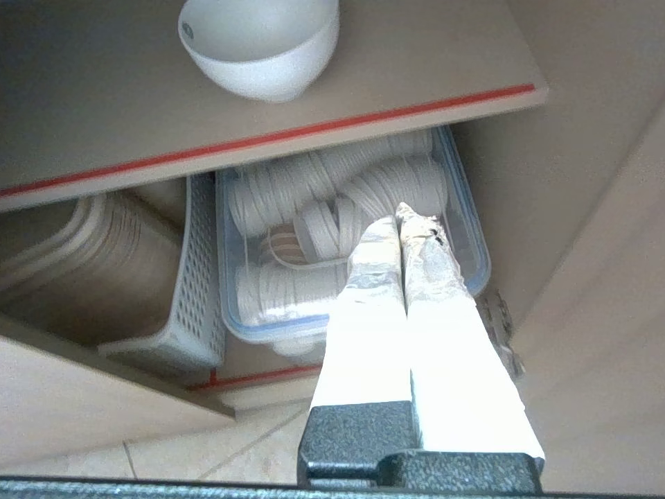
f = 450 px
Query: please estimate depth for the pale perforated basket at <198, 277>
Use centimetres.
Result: I'd estimate 61.7 centimetres.
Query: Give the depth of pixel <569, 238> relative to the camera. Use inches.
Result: About 12.2 inches.
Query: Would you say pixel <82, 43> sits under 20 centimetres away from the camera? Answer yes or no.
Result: No
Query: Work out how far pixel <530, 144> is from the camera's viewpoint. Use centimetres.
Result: 35.6 centimetres.
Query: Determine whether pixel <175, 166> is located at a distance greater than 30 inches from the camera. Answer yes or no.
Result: No
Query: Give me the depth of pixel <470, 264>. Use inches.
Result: The camera is 18.3 inches from pixel <470, 264>.
